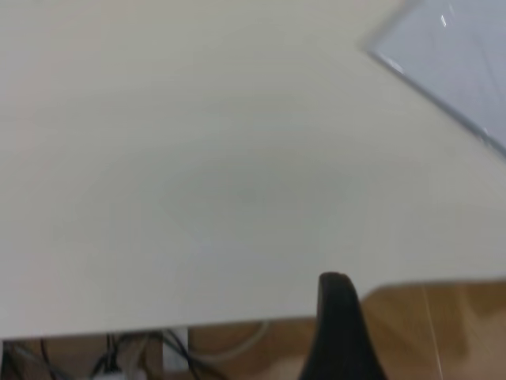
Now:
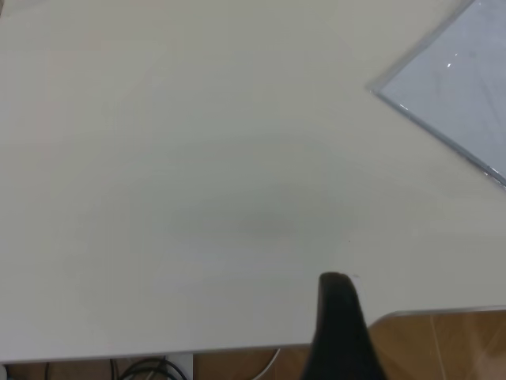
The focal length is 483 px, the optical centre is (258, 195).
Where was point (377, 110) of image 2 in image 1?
[370, 74]
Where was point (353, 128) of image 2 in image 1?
[346, 94]
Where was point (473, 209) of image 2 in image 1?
[466, 177]
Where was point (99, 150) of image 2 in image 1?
[81, 120]
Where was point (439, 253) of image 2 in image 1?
[432, 222]
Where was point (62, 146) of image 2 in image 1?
[43, 115]
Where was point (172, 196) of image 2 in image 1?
[160, 168]
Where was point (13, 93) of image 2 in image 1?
out of view
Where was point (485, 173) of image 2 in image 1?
[480, 140]
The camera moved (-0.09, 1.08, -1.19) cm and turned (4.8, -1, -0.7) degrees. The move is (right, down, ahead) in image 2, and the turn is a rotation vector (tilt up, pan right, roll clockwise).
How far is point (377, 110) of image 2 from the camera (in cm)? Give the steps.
In image 1: (370, 74)
Lens distortion: small
With the camera's turn undone = (370, 74) rotated by (-4.8, 1, 0.7) degrees = (378, 117)
Parallax in y = 117 - 110 = 7 px, too small to triangulate
Depth ≈ 55.1 cm
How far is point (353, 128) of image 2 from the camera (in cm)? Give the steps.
In image 1: (346, 94)
Lens distortion: small
With the camera's turn undone = (346, 94) rotated by (-4.8, 1, 0.7) degrees = (354, 136)
Parallax in y = 136 - 128 = 8 px, too small to triangulate
Depth ≈ 54.0 cm
